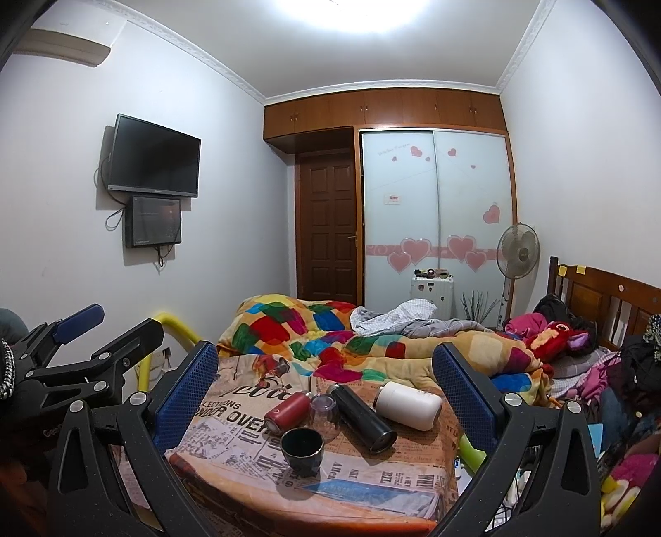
Which would the camera see as farther away: the spot at pixel <483, 257> or the spot at pixel <431, 332>?
spot at pixel <483, 257>
Depth of the spot at pixel <146, 116> from the viewer in centimeters? No need to be exact. Just the number.
108
Can you tell how far the spot at pixel <116, 239> is from the camera in centimeters? No need to be exact. Just the number.
106
Estimate the camera's range to the wardrobe door at <434, 198>. (in centimeters) No need to be exact. Just the number.
212
farther from camera: the spot at pixel <178, 328> or the spot at pixel <331, 125>?
spot at pixel <331, 125>
Give me the range from the camera to the spot at pixel <213, 67>. (in centimeters) No need to be exact. Just the number.
151
Estimate the distance that separates the wardrobe door at <434, 198> and the spot at pixel <116, 239>. (in centimeters) No need to be exact. Just the number.
245
